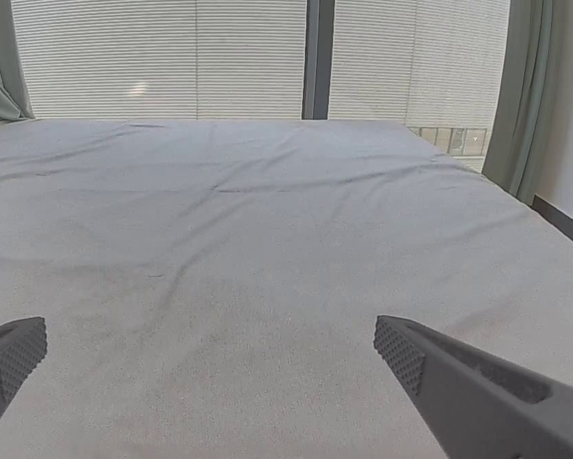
Operator: Guess how far pixel (507, 138) is from the lens.
Robot: approximately 1.55 m
Operator: How far from the camera would you say pixel (241, 31) is?
Robot: approximately 1.34 m
Operator: How far away does pixel (93, 7) sit from the point where this was shot?
Robot: approximately 1.12 m
Operator: As seen in the photo, which lies farther from the camera: pixel (48, 120) or pixel (175, 311)?
Robot: pixel (48, 120)
